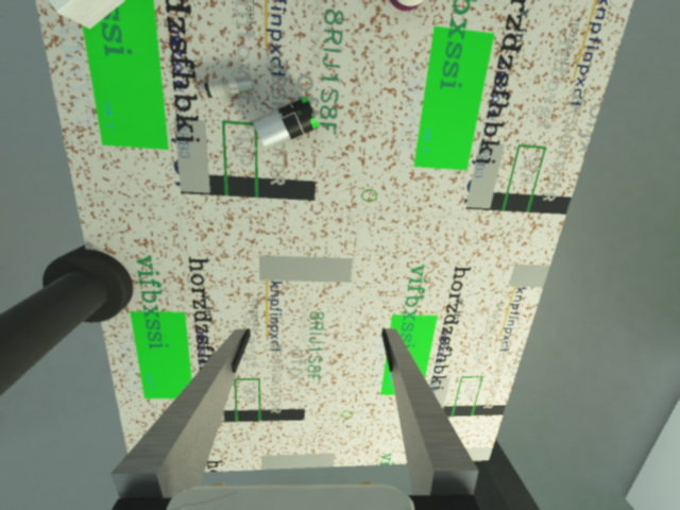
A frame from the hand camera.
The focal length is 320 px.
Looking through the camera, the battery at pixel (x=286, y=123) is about 32.8 centimetres away.
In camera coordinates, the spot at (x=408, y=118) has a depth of 36.9 centimetres.
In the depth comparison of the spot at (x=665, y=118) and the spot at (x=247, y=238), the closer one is the spot at (x=247, y=238).
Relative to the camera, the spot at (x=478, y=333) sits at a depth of 48.3 centimetres.
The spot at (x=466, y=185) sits 40.3 centimetres from the camera.
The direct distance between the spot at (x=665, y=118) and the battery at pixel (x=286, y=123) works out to 138.8 centimetres.
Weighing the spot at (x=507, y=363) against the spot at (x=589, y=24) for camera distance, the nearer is the spot at (x=589, y=24).
